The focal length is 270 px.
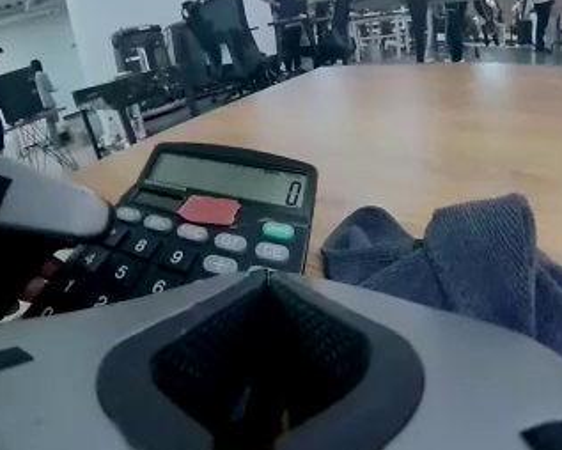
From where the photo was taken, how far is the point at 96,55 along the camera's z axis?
196.3 centimetres

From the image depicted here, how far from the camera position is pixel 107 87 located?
1.08 meters

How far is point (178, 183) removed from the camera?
160 millimetres

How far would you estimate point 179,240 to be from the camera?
0.450ft

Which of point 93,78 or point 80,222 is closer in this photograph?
point 80,222

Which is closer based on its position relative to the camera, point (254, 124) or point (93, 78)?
point (254, 124)

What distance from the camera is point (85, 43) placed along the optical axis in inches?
71.95

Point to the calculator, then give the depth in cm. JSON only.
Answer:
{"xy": [210, 213], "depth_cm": 14.7}

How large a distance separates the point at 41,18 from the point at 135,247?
20.741 feet

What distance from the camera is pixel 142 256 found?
12.6 centimetres

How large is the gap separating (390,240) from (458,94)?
387 mm

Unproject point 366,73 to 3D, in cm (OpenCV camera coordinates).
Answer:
(23.7, -39.5, 62.0)

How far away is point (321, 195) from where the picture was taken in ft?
0.72

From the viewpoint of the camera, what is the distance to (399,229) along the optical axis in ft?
0.50

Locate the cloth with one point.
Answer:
(502, 266)

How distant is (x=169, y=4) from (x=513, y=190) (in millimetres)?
3920

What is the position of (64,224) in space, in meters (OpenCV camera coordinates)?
(-0.095, 0.005, 0.102)

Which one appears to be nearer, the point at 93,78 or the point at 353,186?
the point at 353,186

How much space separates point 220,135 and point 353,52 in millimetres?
2405
